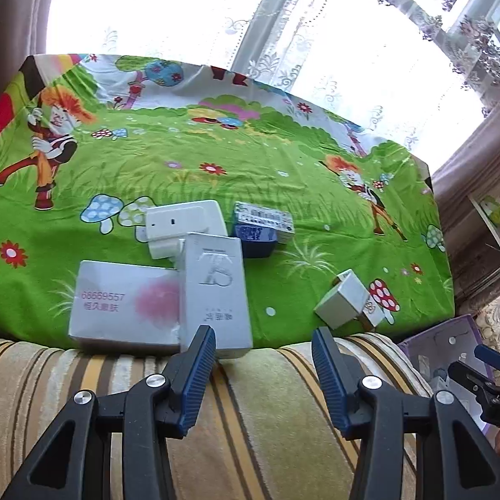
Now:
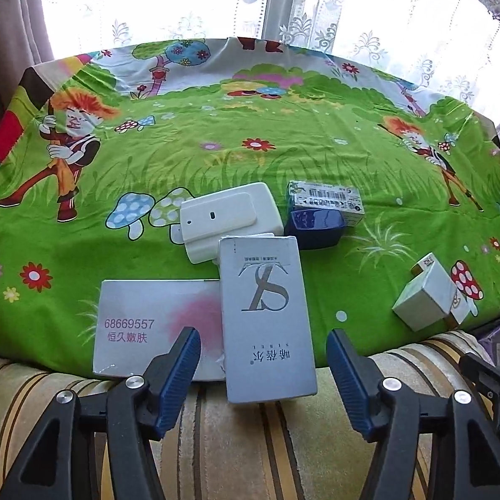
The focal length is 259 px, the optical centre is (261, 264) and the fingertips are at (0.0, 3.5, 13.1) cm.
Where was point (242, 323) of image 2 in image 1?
[197, 295]
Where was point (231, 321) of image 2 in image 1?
[189, 293]
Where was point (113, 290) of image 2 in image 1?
[91, 268]
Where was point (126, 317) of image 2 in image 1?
[101, 291]
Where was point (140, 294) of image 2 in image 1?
[114, 273]
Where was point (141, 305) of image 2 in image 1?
[114, 282]
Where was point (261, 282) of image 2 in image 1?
[213, 266]
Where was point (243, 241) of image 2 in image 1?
[203, 237]
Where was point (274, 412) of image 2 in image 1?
[217, 371]
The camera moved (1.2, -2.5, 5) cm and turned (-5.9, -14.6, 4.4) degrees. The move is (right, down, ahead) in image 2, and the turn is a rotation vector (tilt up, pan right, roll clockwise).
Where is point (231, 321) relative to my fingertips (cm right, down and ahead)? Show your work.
Same point in image 1: (189, 293)
Lens distortion: small
Without the rotation = (189, 293) rotated by (5.9, 14.6, -4.4) degrees = (258, 268)
Disparity in y = 268 - 321 = -53 px
Pixels from centre = 268 - 264 = 4 px
Depth = (focal length * move down - pixels from centre * move ahead) / disparity = (259 * (-2.5) - 4 * 5) / (-53) = (-647.5 - 20) / (-53) = -667.5 / (-53) = 12.6 cm
Right of the camera = (x - centre x) * depth / focal length = (231 - 261) * 12.6 / 259 = -1.5 cm
Down from the camera = (y - centre y) * depth / focal length = (321 - 264) * 12.6 / 259 = 2.8 cm
From the fingertips = (right, down, depth) - fingertips = (-1.5, 2.8, 12.6) - (0.0, 3.5, 13.1) = (-1.5, -0.7, -0.5) cm
Between the fingers? yes
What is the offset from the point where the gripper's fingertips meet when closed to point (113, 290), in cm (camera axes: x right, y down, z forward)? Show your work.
Same point in image 1: (91, 268)
Lens distortion: too large to triangulate
Depth by eye: about 15.4 cm
Right of the camera: about -10.0 cm
Down from the camera: about 1.7 cm
From the fingertips = (right, down, depth) - fingertips = (-10.0, 1.7, 15.4) - (0.0, 3.5, 13.1) = (-10.0, -1.8, 2.3) cm
Between the fingers? no
